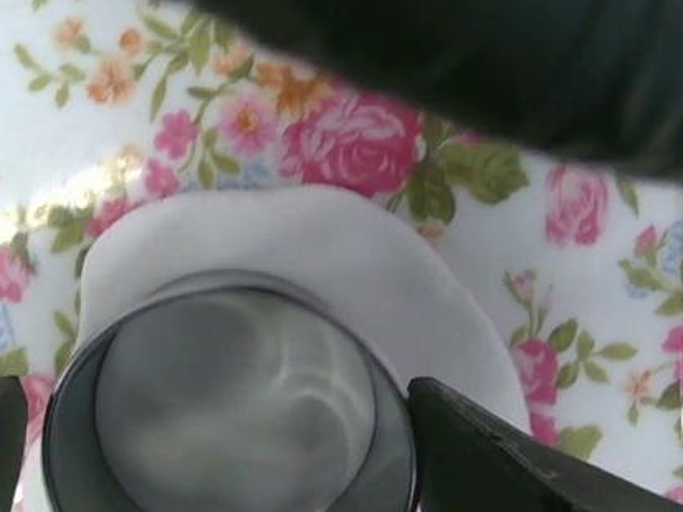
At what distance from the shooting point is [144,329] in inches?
6.05

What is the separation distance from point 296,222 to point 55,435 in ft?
0.226

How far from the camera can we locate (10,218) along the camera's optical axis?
0.503 ft

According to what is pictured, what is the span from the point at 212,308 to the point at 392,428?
49mm

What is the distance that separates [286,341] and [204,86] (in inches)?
2.34

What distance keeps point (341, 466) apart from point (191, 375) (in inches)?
1.61

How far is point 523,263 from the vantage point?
17.6 cm

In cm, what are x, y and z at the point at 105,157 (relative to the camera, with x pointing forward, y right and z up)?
(15.5, -5.3, 2.2)

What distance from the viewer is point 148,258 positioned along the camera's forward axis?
156 mm

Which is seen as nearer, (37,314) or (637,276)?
(37,314)

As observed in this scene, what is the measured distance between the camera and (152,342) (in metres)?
0.155

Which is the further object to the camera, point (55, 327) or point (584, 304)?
point (584, 304)

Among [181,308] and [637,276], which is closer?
[181,308]

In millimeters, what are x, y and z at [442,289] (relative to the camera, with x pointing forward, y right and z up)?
(167, 22, -8)

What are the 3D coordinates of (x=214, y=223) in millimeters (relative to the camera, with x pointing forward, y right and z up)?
(156, -28, 7)

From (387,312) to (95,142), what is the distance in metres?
0.076

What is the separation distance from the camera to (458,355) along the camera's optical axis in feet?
0.554

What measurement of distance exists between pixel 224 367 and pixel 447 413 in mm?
56

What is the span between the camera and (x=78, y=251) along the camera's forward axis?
15.7cm

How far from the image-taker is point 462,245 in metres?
0.172

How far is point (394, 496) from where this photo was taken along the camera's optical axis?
0.155 m
